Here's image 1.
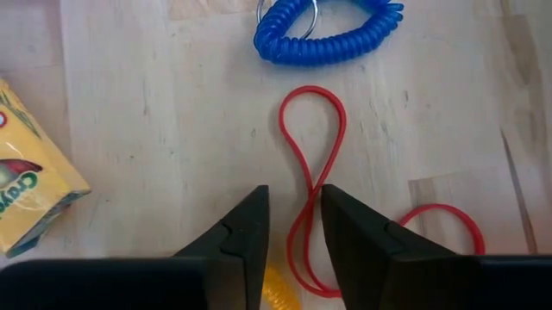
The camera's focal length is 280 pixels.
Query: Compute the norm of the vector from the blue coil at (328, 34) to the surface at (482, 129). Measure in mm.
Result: 75
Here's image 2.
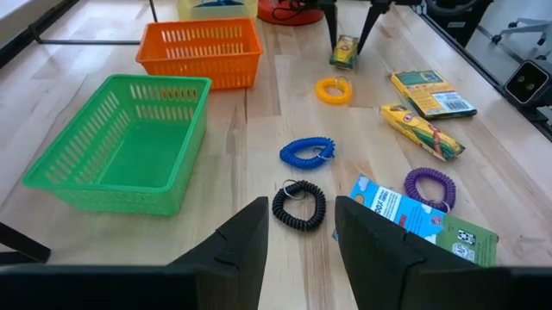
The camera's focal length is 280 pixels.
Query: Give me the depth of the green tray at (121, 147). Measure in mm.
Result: 302
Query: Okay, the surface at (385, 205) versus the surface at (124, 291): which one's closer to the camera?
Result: surface at (124, 291)
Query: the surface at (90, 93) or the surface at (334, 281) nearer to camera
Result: surface at (334, 281)
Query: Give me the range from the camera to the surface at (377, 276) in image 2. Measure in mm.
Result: 73
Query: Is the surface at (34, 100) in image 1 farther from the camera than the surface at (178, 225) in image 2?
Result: nope
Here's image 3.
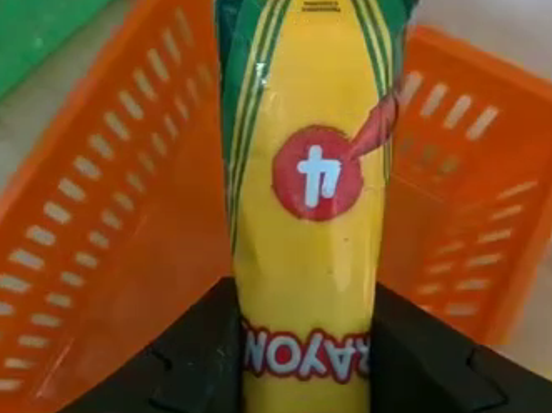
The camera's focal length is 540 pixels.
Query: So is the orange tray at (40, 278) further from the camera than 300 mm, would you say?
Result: nope
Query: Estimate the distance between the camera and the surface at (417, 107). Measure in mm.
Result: 155
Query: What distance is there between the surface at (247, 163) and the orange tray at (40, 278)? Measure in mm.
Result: 85
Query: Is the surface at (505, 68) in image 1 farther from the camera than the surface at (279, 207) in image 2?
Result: nope
